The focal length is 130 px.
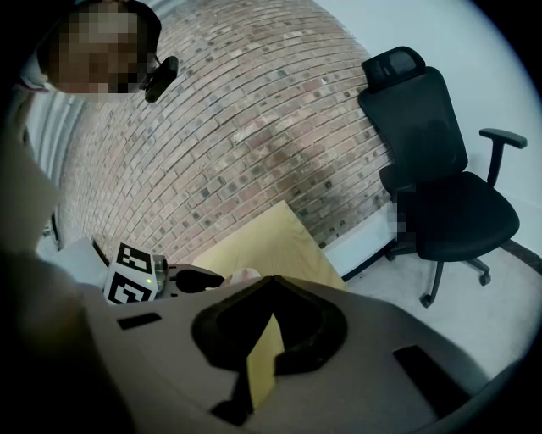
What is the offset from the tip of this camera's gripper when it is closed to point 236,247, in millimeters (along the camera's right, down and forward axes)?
(-122, 73, 326)

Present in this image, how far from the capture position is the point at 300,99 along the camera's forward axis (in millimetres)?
480

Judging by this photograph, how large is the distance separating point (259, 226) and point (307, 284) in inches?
15.56

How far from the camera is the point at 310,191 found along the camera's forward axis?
615mm

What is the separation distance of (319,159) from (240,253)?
21.04 inches

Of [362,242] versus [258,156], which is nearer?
[258,156]

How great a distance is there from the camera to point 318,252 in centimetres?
19.4

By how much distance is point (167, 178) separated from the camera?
53.3 cm

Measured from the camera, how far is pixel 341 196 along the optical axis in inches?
24.91

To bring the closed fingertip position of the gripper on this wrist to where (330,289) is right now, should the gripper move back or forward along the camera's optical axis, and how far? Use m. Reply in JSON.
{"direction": "back", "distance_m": 0.029}

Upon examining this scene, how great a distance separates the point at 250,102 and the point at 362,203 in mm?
794

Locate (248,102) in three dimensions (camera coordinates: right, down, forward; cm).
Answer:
(-11.1, -49.4, 46.9)

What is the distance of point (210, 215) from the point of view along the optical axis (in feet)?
2.008

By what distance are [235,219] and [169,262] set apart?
0.578 m

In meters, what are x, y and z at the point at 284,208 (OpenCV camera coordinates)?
(0.043, -0.013, 0.491)

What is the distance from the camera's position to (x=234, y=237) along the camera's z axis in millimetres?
551

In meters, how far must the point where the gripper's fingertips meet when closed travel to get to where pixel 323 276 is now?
0.092

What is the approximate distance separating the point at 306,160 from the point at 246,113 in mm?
350

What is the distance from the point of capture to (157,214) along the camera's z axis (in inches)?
22.87

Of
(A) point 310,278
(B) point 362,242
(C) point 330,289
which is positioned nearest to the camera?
(C) point 330,289

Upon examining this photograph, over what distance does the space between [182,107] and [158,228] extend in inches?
26.46

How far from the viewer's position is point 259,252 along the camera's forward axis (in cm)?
30.9

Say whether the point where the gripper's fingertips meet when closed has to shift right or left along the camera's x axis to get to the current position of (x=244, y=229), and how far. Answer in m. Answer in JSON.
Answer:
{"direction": "left", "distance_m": 0.125}

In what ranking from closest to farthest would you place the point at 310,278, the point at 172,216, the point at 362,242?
the point at 310,278, the point at 172,216, the point at 362,242

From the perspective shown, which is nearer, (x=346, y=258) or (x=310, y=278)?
(x=310, y=278)

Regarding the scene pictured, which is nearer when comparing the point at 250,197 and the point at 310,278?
the point at 310,278

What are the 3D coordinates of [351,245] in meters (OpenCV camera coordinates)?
(0.483, 0.209, 0.699)
